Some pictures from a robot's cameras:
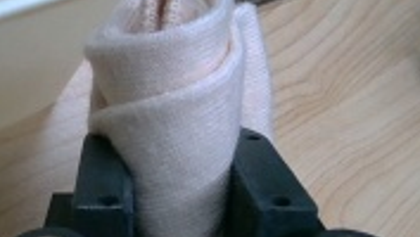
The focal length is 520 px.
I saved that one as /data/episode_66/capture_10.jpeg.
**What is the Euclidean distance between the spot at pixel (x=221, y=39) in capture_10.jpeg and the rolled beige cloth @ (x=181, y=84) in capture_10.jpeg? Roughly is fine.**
1 centimetre

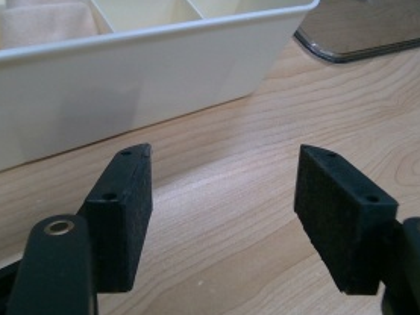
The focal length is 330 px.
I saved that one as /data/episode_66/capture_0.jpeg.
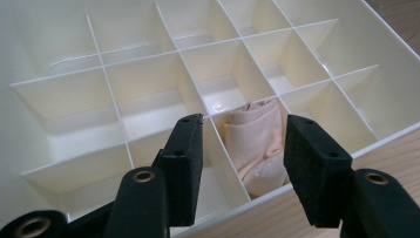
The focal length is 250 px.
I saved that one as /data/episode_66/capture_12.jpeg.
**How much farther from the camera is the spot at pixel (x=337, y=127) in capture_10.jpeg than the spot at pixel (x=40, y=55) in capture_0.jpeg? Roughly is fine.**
16 centimetres

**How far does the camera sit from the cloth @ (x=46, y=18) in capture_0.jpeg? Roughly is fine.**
15 centimetres

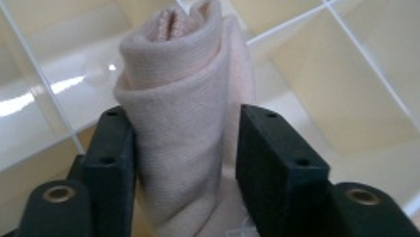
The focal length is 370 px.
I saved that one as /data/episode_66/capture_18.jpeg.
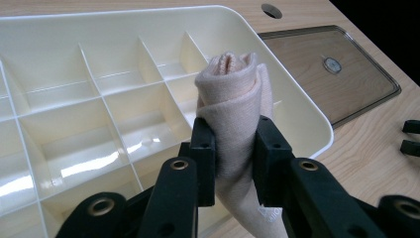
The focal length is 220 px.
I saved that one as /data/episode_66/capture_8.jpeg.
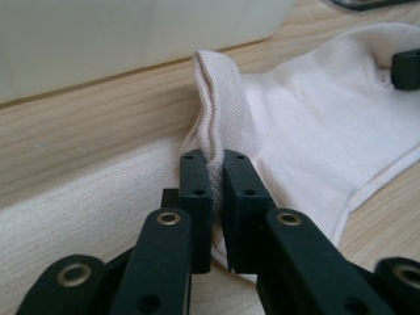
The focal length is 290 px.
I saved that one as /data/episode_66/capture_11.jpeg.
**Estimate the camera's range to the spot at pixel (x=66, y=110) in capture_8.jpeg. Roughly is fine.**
17 centimetres

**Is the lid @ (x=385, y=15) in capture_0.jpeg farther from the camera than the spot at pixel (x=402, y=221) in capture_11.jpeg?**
yes

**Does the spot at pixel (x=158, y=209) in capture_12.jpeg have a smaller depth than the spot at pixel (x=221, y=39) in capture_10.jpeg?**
yes

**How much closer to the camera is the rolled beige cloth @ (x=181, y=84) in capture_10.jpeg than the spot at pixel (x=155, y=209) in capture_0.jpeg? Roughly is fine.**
9 centimetres

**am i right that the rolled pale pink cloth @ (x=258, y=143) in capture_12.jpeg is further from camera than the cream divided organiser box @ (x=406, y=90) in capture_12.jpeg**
no

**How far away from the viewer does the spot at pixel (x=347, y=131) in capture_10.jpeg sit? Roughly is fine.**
26 centimetres

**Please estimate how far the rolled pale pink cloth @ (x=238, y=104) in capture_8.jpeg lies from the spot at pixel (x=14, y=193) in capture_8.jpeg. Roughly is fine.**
20 centimetres

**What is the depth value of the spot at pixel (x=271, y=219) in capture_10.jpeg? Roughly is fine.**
8 centimetres

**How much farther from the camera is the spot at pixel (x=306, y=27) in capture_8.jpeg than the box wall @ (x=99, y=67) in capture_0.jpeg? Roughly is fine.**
33 centimetres

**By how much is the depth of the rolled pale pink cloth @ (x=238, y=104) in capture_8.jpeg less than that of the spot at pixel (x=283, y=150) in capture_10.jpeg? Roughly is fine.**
16 centimetres

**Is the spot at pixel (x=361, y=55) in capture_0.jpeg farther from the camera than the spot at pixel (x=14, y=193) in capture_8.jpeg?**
yes

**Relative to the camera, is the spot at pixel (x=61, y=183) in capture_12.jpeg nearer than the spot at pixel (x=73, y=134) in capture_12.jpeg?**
yes

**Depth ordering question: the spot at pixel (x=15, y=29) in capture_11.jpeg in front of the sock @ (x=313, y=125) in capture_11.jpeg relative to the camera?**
yes

